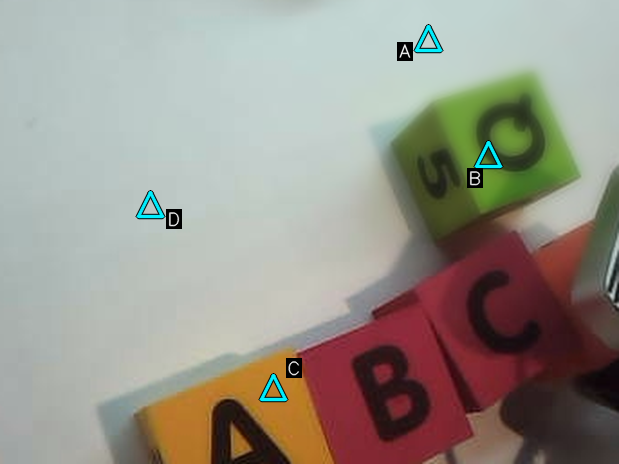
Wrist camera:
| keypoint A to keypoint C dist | 192 millimeters |
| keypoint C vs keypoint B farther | keypoint B |
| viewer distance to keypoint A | 384 millimeters |
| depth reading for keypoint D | 333 millimeters |
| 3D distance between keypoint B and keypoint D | 135 millimeters |
